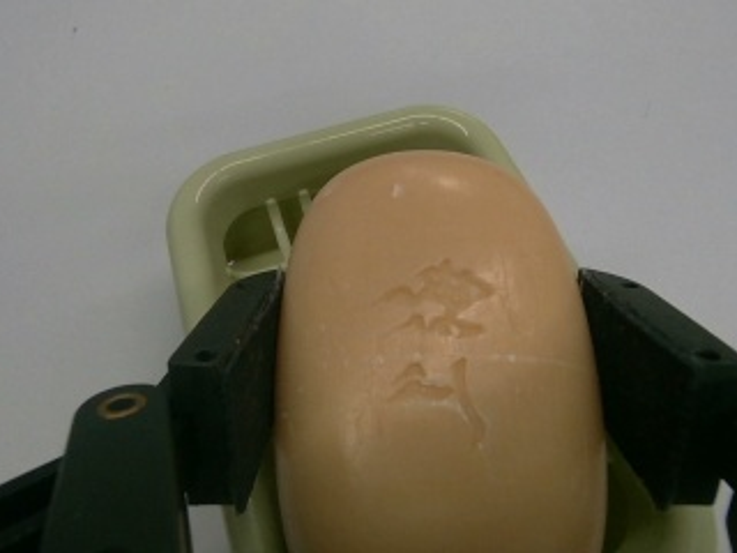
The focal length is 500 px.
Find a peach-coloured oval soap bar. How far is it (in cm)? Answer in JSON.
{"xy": [441, 434], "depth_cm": 7.0}
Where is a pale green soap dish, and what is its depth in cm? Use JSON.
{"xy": [242, 199], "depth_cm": 12.8}
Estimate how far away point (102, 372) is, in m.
0.134
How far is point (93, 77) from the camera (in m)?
0.181
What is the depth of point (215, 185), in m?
0.122
